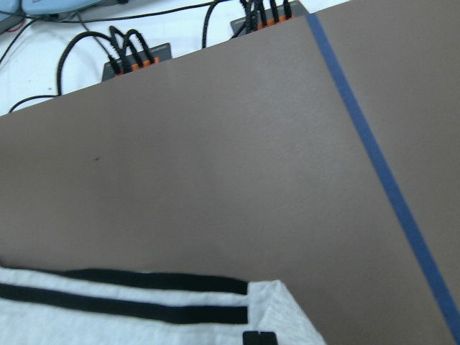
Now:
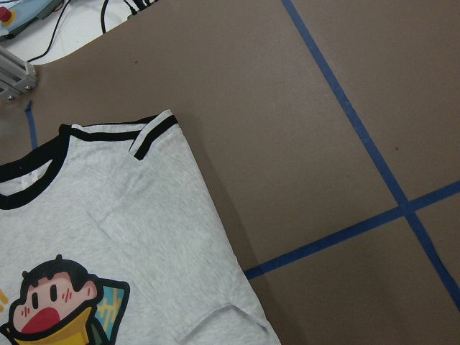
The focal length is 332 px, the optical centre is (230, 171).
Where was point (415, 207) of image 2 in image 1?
out of view
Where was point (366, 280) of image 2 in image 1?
out of view
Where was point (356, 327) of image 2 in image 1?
out of view
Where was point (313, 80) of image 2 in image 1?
[400, 272]
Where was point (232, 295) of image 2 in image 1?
out of view
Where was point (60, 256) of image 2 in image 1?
out of view
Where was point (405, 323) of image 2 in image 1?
out of view
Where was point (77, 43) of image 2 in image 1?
[28, 83]
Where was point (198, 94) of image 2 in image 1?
[191, 244]
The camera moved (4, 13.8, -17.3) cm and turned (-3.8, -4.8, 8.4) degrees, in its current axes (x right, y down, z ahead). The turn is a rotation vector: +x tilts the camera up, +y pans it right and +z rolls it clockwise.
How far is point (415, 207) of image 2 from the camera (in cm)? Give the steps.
Same point in image 1: out of view, so can't triangulate
Depth by eye ≈ 31.7 cm
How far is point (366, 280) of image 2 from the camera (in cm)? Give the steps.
Same point in image 1: out of view, so can't triangulate
Depth by eye ≈ 31.2 cm
